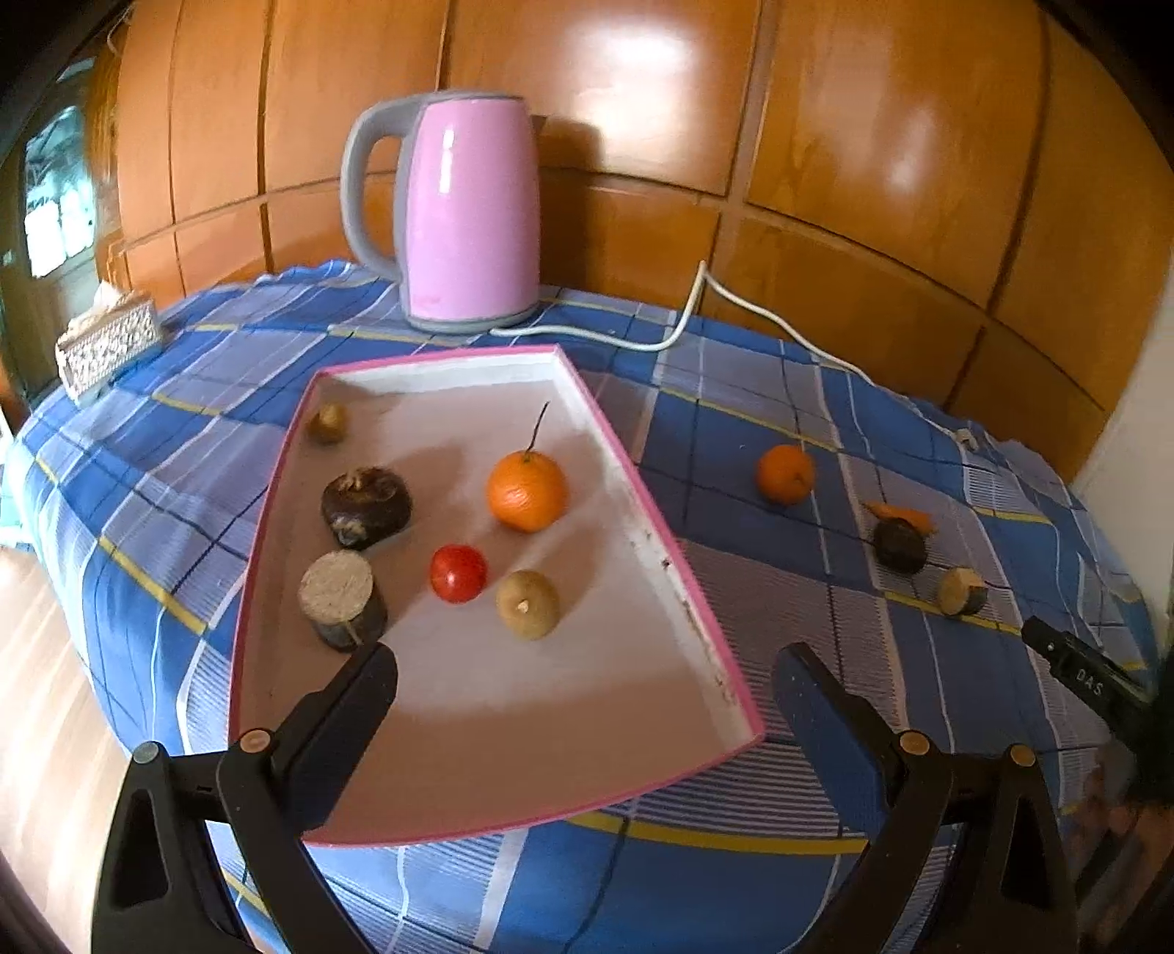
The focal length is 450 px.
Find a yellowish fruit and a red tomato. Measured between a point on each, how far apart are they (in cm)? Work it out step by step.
Yellowish fruit: pixel (527, 602), depth ≈ 17.4 cm
Red tomato: pixel (458, 573), depth ≈ 18.1 cm
Offset in the image plane ≈ 3.2 cm
Depth offset = 18.1 − 17.4 = 0.7 cm
Distance = √(offset in the image plane² + depth offset²) = √(3.2² + 0.7²) = 3.3 cm
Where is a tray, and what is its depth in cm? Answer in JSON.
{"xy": [664, 557], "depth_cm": 20.1}
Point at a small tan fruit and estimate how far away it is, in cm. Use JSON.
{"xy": [326, 424], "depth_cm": 25.1}
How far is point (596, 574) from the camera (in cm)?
21.6
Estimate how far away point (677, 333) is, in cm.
39.2
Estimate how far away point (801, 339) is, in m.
0.458
